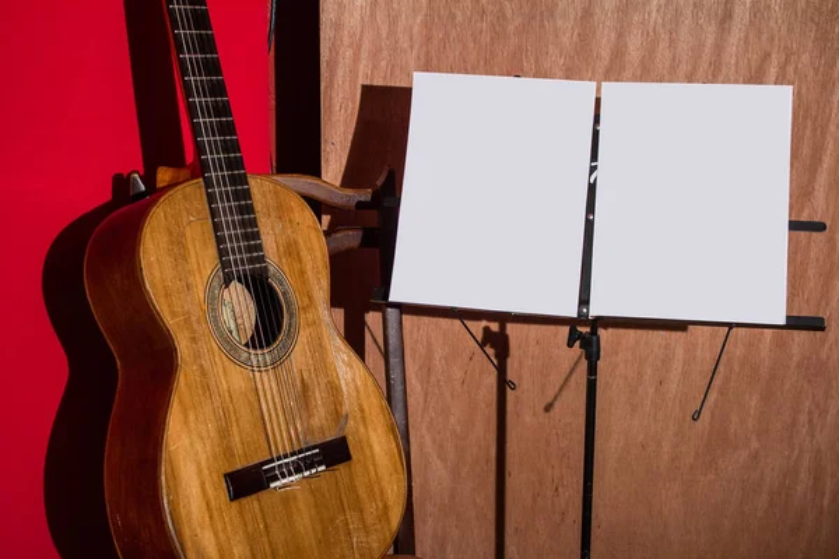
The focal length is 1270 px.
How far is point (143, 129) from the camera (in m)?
1.803
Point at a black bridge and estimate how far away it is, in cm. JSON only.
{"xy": [287, 468], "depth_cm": 159.4}
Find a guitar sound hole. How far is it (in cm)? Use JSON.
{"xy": [253, 317], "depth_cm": 163.8}
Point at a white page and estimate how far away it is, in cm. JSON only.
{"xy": [494, 193], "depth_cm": 165.6}
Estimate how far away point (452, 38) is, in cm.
197.9
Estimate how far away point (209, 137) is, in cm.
162.8
